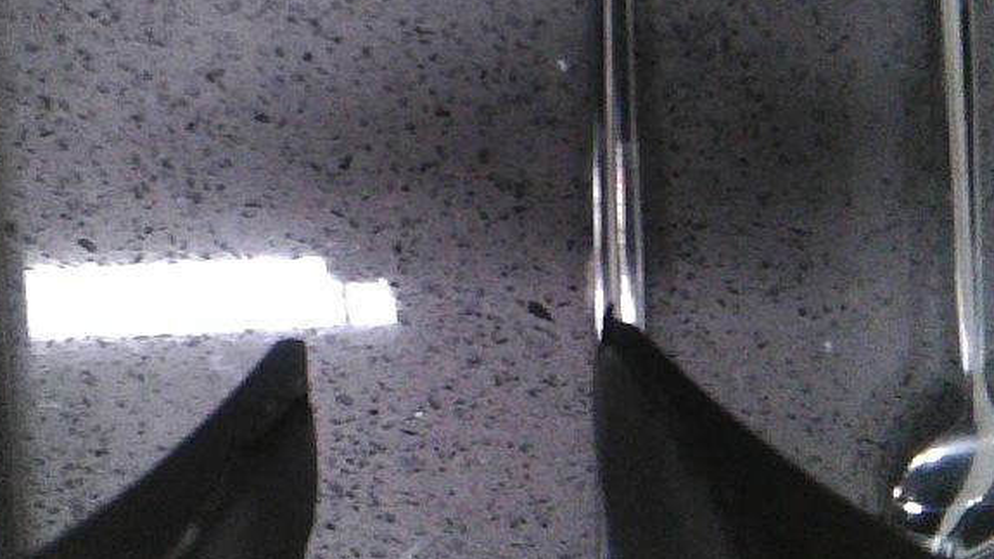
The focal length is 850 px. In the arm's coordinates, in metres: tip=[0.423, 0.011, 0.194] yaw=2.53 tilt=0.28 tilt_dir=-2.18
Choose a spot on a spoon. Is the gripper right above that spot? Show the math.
Spoon: pixel (946, 492)
Where the gripper would land: (457, 270)
Error right in the picture ≈ 0.113 m
Error up in the picture ≈ -0.055 m
Picture right, in the arm's axes = (cos(yaw), sin(yaw)) = (cos(2.53), sin(2.53)) = (-0.819, 0.574)
Picture up, in the arm's axes = (-sin(yaw), cos(yaw)) = (-0.574, -0.819)
Move = error right × picture right + error up × picture up = 0.113 × (-0.819, 0.574) + (-0.055) × (-0.574, -0.819) = (-0.061, 0.110) m
Target = tip + move = (0.423, 0.011) + (-0.061, 0.110) = (0.362, 0.121) m
Length of the move = √((-0.061)² + 0.110²) = 0.126 m
Lined up (within 0.02 m)? 0.126 ≥ 0.02, so no
